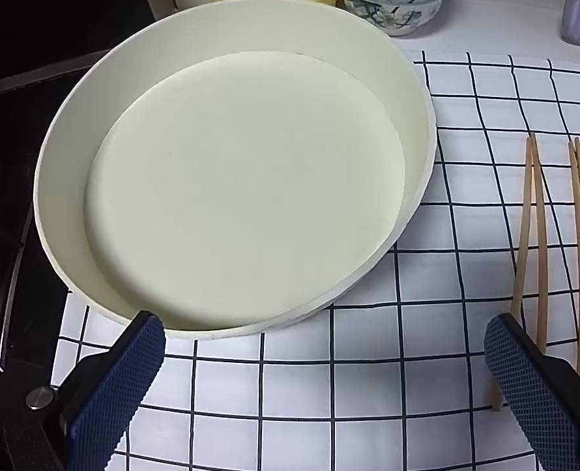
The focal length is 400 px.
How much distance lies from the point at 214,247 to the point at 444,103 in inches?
9.51

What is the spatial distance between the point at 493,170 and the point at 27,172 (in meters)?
0.46

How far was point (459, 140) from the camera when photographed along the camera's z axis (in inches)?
12.48

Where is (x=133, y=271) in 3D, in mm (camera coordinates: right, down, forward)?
(-113, 27, 274)

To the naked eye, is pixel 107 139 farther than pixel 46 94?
No

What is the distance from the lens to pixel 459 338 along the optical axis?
0.25m

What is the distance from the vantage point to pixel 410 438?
227mm

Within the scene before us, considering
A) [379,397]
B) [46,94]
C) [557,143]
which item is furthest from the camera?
[46,94]

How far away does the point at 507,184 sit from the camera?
0.29m

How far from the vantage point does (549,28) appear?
14.92 inches

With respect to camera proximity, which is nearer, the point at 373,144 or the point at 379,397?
the point at 379,397

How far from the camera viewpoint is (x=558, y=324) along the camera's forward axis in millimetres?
244

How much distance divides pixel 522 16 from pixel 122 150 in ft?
1.61

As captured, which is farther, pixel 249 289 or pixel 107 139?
pixel 107 139

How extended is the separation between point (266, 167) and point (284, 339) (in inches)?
5.00

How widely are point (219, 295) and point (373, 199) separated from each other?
125 mm

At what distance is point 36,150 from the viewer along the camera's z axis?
0.38 metres

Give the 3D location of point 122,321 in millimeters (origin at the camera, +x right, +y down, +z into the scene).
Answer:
(-91, 47, 200)

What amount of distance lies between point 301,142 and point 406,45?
0.19m

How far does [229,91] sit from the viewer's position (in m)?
0.34

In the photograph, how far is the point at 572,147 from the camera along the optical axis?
30.0 cm

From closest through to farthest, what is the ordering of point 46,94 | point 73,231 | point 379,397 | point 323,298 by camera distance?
point 323,298 < point 379,397 < point 73,231 < point 46,94

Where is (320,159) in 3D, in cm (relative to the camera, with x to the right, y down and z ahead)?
(2.3, -5.7, 29.7)
